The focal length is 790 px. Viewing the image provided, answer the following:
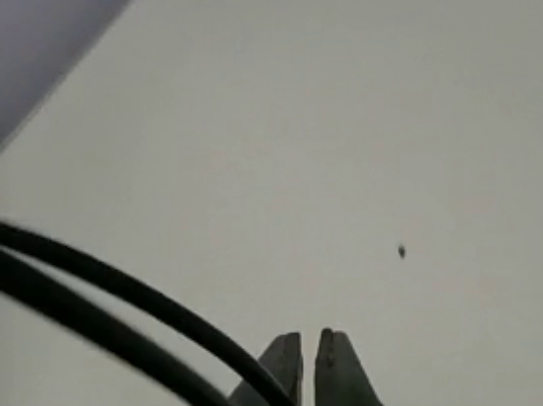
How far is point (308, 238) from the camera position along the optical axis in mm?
352

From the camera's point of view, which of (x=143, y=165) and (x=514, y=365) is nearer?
(x=514, y=365)

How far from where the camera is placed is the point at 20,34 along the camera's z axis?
0.625 metres

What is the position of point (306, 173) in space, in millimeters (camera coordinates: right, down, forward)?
(17, -14, 373)

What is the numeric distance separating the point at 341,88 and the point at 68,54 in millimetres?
330

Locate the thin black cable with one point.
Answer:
(54,296)

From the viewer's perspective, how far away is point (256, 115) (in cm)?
41.8

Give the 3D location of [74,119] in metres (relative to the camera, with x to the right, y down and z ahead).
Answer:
(-0.133, -0.056, 0.550)

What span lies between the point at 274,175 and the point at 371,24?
89 mm

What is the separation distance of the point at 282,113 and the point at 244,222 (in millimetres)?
61

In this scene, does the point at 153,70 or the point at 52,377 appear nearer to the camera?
the point at 52,377

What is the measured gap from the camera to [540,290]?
0.873ft

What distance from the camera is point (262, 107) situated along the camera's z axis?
1.370 feet

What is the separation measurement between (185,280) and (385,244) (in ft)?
0.387

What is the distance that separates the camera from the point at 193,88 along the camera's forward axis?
0.470m

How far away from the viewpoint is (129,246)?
1.439 feet

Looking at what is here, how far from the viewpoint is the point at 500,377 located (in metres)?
0.261

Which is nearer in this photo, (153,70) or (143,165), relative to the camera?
(143,165)
